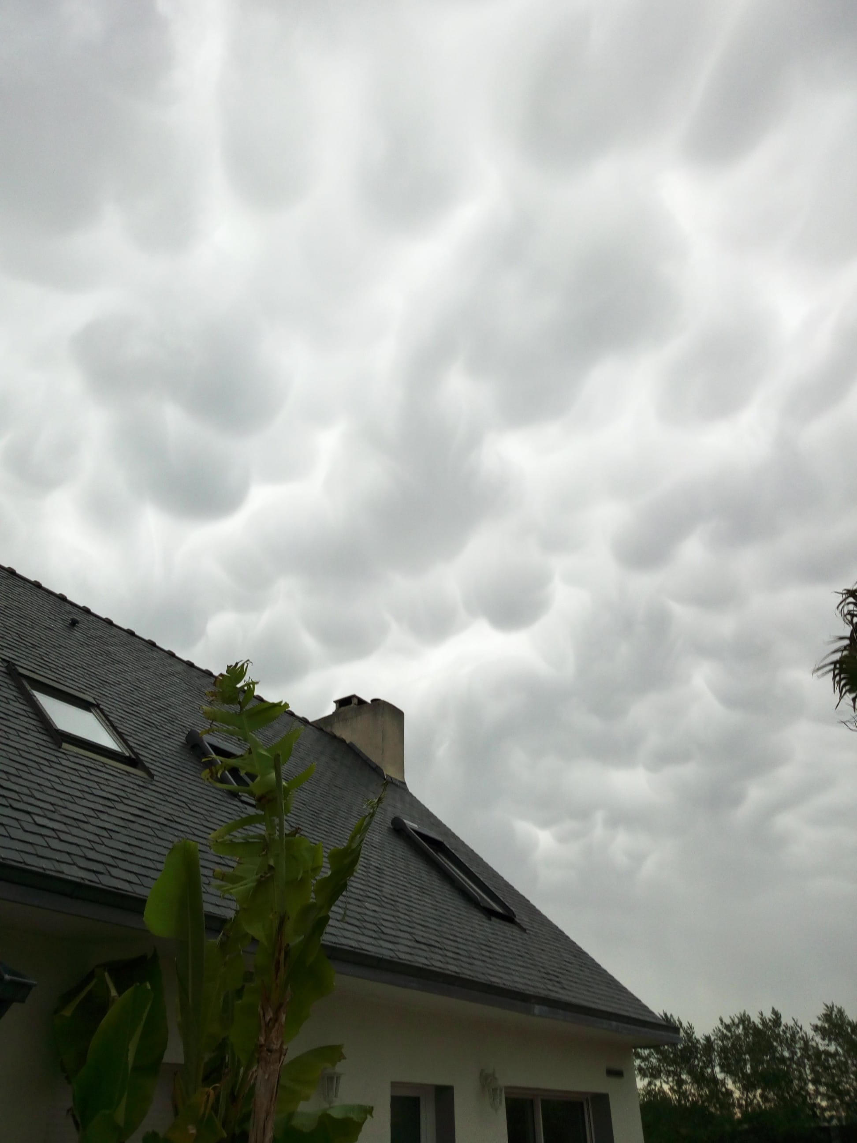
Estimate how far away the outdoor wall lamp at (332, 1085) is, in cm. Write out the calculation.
Edges: (333, 1069), (327, 1105)
Real size: about 29.4 cm
Size in pixels = sqrt((333 - 327)^2 + (1105 - 1069)^2) = 36 px
Focal length: about 750 px
Distance = focal length * real size / size in pixels = 750 * 29.4 / 36 = 612.5 cm
